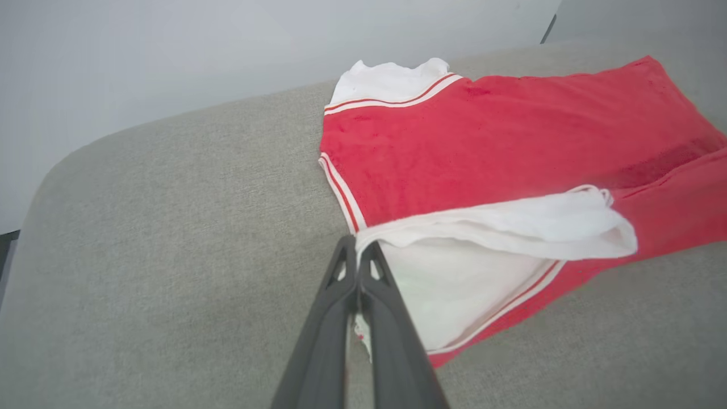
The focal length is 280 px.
I need the actual distance from the spot at <179, 348> to the pale wall at <228, 45>, not the on-screen one. 44.5 cm
For this image, determine the depth of the spot at <556, 364>. 19.5 cm
Of the spot at <103, 17> and the spot at <179, 348>, which is a longer way from the camera? The spot at <103, 17>
Could you work out the distance between the spot at <510, 73> and the spot at <221, 198>? 37.5 cm
Depth of the spot at <510, 73> minus depth of the spot at <221, 198>? 8.2 cm
Please tell me whether the spot at <627, 91> or the pale wall at <228, 45> is farther from the camera. The pale wall at <228, 45>
